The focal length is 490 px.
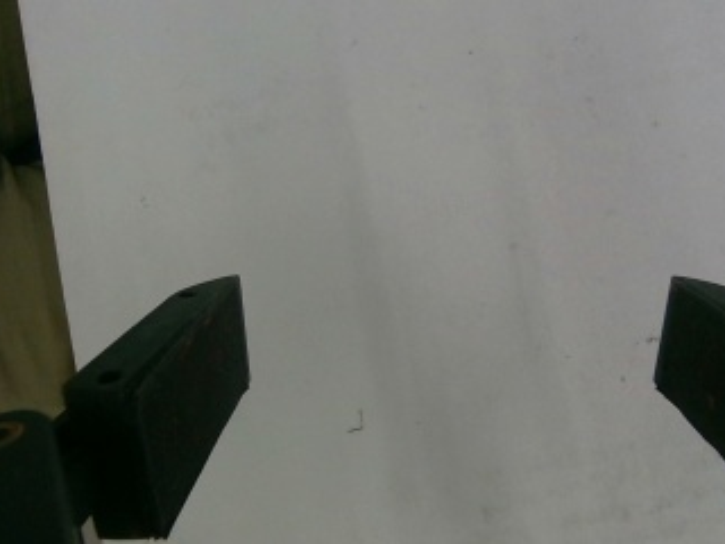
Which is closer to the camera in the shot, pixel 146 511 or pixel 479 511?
pixel 146 511

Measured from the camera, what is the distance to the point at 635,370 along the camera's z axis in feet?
0.519

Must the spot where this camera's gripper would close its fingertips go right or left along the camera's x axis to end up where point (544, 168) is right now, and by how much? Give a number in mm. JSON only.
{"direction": "right", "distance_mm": 45}

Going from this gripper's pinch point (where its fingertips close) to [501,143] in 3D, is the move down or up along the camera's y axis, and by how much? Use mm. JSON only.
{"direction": "up", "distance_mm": 51}

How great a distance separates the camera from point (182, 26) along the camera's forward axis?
18.6 centimetres

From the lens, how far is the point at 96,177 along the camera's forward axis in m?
0.189

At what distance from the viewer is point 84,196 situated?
189 mm

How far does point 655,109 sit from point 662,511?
0.446ft

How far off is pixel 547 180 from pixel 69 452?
0.152 meters

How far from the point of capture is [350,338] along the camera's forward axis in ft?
0.568

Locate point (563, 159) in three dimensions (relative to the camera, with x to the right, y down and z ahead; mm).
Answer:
(69, -39, 164)

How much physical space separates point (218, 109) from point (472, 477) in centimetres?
15.8

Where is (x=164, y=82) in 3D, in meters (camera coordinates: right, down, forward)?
(-0.072, -0.069, 0.186)

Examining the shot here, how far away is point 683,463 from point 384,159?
0.144 metres

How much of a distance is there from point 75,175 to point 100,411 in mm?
155

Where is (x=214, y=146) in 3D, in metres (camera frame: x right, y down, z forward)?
(-0.053, -0.045, 0.183)

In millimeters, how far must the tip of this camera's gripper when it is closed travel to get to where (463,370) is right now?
64

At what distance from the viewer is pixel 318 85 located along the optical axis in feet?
0.583

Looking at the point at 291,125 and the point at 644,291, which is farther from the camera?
the point at 291,125

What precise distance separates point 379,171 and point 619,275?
90 millimetres

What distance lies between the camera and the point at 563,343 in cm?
16.2

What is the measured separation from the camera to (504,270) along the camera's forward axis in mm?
166

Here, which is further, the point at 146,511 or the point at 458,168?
the point at 458,168

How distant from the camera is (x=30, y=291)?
0.314m

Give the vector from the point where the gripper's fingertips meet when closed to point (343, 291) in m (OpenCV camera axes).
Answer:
(-0.025, 0.000, 0.063)
